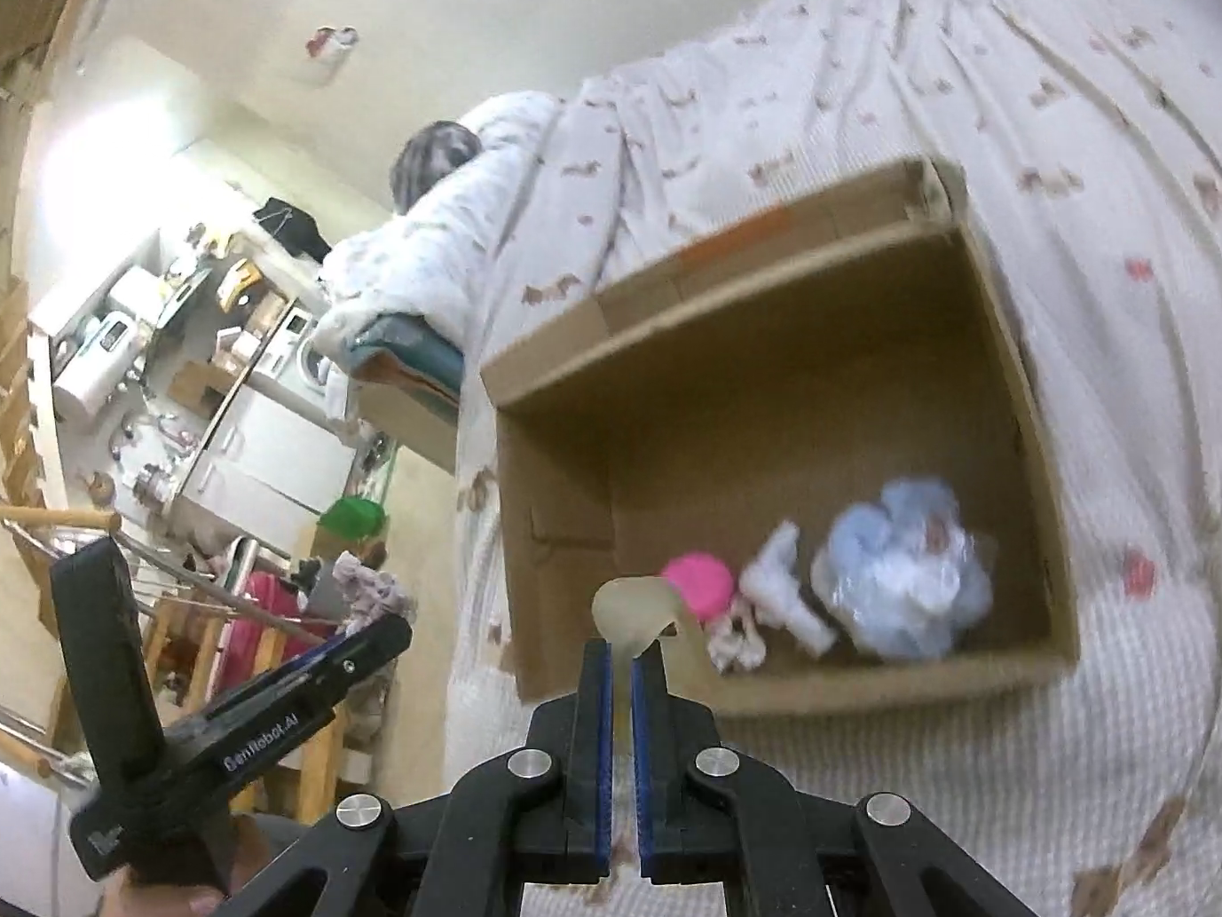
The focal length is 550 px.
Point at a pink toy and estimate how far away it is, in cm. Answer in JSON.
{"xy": [702, 578], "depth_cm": 32.2}
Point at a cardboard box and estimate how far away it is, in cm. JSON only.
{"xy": [825, 350], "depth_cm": 28.8}
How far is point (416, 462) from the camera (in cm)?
217.8
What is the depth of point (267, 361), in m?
2.377
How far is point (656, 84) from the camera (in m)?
0.846
